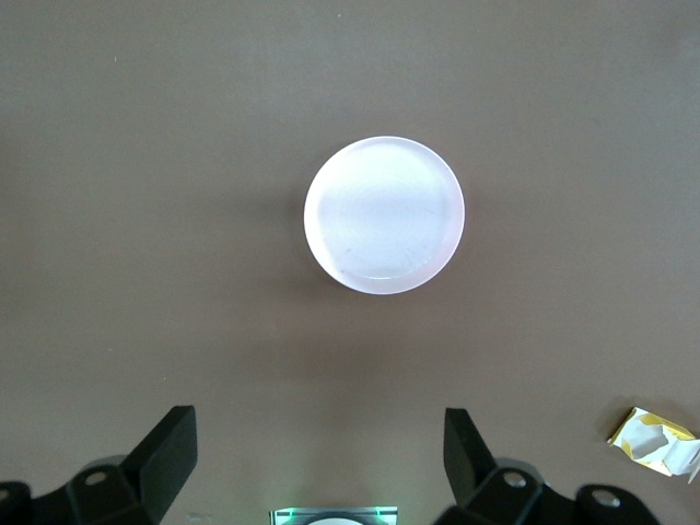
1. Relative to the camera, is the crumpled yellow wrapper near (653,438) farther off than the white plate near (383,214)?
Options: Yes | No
Yes
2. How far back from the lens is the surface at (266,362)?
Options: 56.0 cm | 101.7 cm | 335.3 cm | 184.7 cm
56.0 cm
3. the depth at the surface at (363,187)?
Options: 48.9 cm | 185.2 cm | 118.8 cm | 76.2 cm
48.9 cm
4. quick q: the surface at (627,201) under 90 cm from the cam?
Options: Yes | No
Yes
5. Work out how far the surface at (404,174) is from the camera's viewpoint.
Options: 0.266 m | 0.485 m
0.485 m
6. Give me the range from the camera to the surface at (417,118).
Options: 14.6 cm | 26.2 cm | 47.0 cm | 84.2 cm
47.0 cm
